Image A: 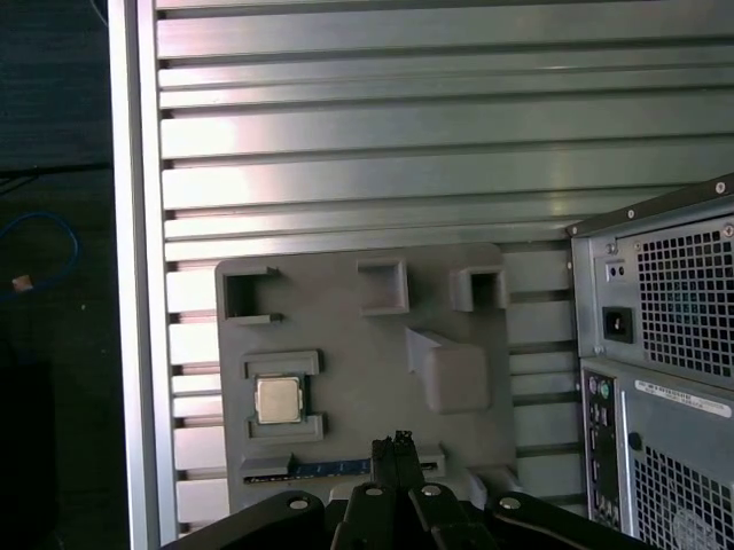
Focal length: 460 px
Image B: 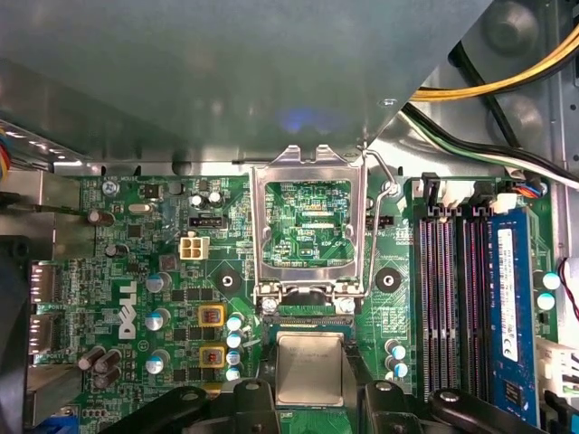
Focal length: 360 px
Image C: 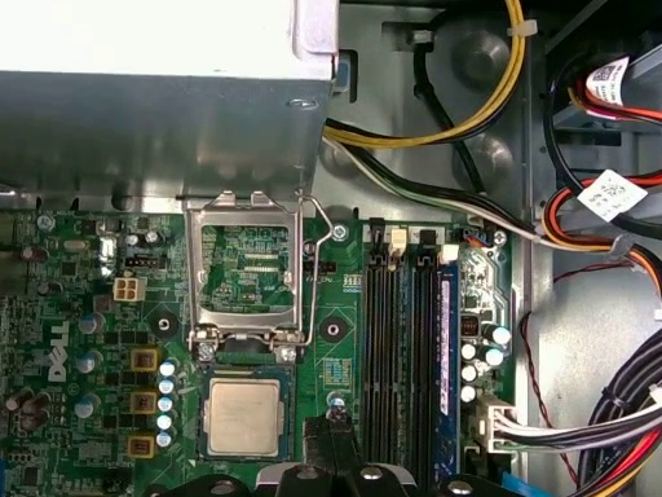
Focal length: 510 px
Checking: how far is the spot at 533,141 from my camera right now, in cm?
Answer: approx. 24.7 centimeters
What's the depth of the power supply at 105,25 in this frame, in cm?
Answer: approx. 9.0 centimeters
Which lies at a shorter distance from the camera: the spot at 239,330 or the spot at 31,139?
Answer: the spot at 31,139
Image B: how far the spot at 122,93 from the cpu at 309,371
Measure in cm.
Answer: approx. 13.1 centimeters
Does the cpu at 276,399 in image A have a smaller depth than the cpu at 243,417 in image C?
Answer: no
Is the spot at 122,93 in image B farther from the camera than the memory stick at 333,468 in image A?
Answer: no
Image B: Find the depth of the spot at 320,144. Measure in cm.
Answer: approx. 14.9 centimeters
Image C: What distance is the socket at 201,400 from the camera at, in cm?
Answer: approx. 22.0 centimeters
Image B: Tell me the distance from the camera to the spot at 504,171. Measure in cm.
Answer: approx. 17.7 centimeters
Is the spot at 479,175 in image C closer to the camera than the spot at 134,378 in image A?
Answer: yes
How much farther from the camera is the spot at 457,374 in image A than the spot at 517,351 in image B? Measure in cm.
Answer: 6.2 centimeters
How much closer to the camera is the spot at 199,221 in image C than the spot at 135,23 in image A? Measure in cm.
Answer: 15.1 centimeters
